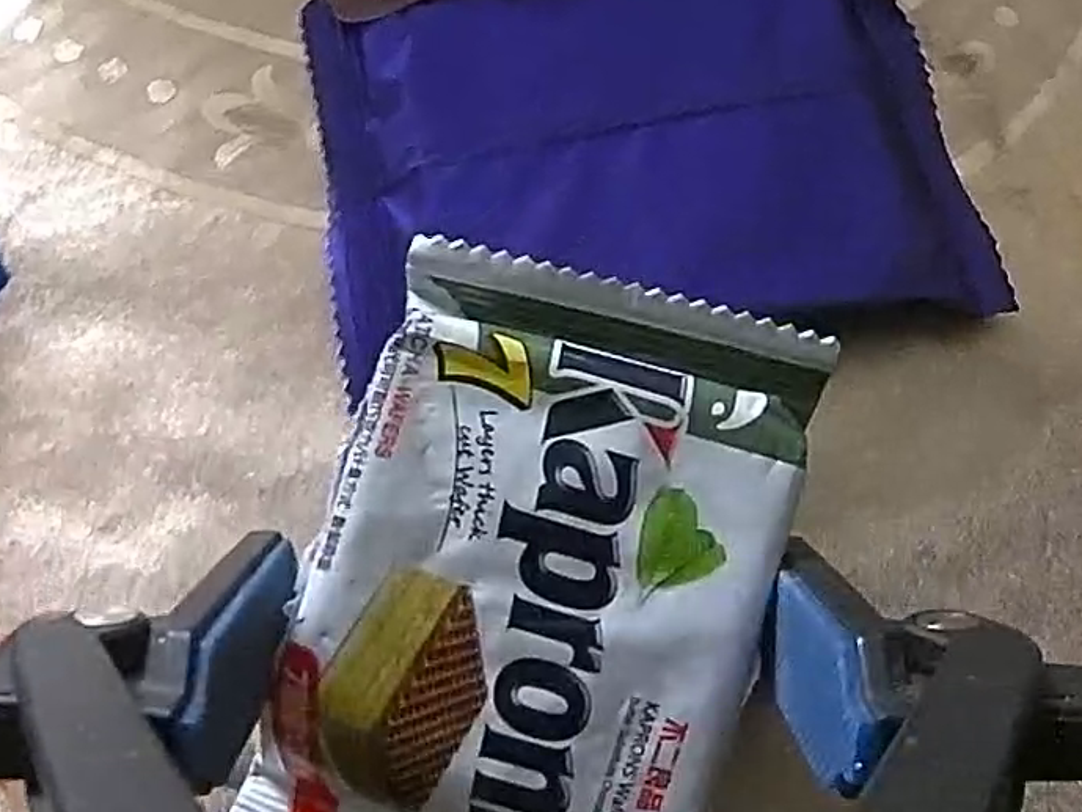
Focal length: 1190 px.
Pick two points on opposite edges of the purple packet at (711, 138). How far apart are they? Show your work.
Real size ≈ 9.4 cm
Edges: (325, 192), (936, 107)
Size in the image = sqrt((936 - 325)^2 + (192 - 107)^2) = 617 px
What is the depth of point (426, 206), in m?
0.162
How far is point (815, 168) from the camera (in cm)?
16.2
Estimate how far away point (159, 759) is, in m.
0.077
